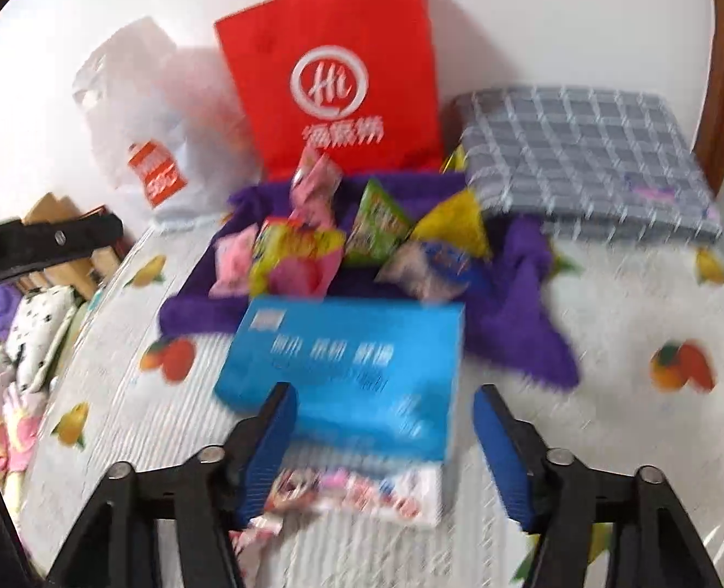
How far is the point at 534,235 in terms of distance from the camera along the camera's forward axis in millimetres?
262

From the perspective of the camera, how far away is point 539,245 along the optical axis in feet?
0.82

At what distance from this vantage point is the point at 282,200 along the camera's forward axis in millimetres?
418

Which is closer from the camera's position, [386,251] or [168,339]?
[386,251]

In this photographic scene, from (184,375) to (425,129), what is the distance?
0.36 m

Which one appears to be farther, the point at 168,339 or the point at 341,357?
the point at 168,339

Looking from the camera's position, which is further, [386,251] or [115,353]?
[115,353]

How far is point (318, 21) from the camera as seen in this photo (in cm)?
25.5

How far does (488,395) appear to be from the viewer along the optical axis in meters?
0.10

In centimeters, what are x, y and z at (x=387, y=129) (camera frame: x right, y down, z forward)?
(2.6, -18.4, 34.4)

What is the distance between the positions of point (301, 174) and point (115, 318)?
31.4 centimetres

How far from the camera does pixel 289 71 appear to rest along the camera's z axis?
0.992 feet

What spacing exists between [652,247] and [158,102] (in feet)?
1.95

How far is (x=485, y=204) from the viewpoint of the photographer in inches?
11.47

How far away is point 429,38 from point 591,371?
33.7cm

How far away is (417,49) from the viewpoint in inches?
10.56

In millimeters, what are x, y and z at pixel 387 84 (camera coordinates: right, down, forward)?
(23, -219, 303)
